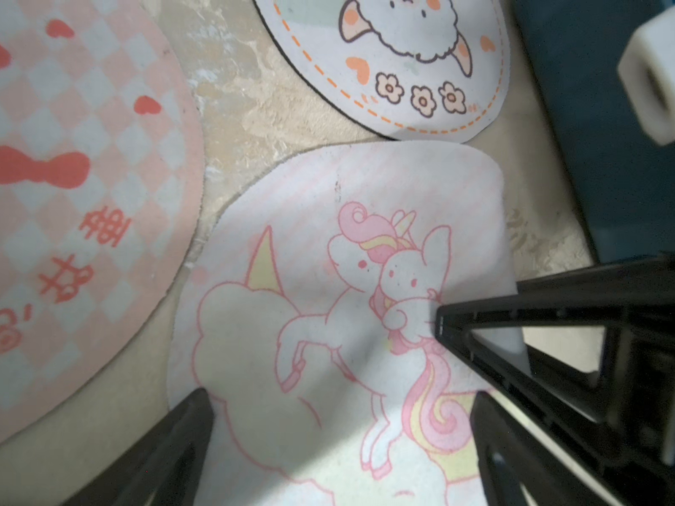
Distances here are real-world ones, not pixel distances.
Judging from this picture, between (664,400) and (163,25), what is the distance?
0.650ft

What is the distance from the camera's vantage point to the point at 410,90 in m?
0.146

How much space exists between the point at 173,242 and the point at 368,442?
3.98 inches

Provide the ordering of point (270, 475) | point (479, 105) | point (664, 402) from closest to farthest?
point (664, 402) → point (270, 475) → point (479, 105)

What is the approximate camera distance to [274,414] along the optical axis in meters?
0.103

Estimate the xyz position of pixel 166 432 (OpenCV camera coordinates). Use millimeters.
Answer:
(-45, 44, 77)

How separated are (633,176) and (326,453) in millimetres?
218

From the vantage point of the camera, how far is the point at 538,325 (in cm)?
9.6

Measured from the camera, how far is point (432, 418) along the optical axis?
123mm

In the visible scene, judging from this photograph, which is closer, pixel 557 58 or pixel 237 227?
pixel 237 227

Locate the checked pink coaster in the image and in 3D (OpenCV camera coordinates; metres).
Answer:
(66, 198), at (-0.082, -0.016, 0.088)

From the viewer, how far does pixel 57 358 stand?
0.083m

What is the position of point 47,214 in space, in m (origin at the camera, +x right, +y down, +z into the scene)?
(-0.086, -0.011, 0.086)

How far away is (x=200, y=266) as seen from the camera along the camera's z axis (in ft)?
0.330

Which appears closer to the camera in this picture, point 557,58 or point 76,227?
point 76,227

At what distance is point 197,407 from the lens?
89 millimetres

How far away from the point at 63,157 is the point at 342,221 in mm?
94

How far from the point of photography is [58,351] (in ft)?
0.274
